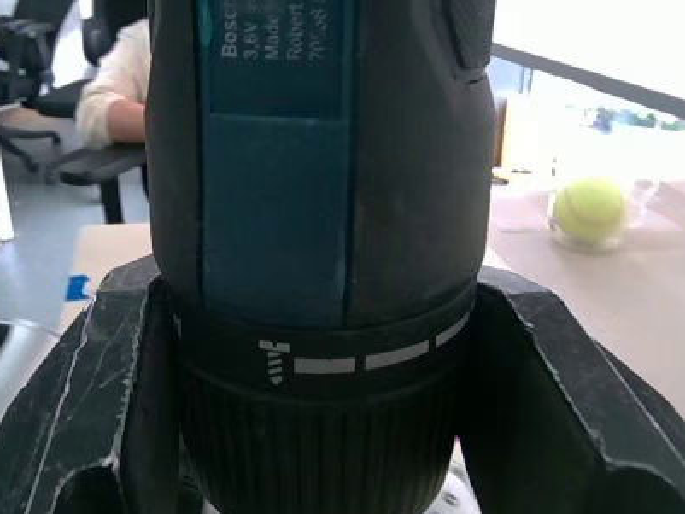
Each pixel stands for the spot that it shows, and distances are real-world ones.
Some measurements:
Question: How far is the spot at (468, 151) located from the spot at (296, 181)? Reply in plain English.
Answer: From the spot at (468, 151) to the spot at (296, 181) it is 1.8 centimetres.

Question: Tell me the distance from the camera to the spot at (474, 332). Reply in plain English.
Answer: From the lens, the spot at (474, 332) is about 8.8 centimetres away.

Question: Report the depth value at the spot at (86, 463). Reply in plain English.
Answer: Relative to the camera, the spot at (86, 463) sits at a depth of 5.8 centimetres.

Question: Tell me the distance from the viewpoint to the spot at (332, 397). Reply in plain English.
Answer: The range from the camera to the spot at (332, 397) is 7.4 centimetres.

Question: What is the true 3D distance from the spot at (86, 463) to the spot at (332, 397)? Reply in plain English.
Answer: The vector from the spot at (86, 463) to the spot at (332, 397) has a length of 2.7 centimetres.

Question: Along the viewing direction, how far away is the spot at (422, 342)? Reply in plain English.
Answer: The z-distance from the camera to the spot at (422, 342) is 7.5 centimetres.

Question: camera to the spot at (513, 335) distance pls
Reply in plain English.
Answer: In this image, the depth of the spot at (513, 335) is roughly 7.7 centimetres.

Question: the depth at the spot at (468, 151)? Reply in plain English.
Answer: The spot at (468, 151) has a depth from the camera of 6.9 centimetres.

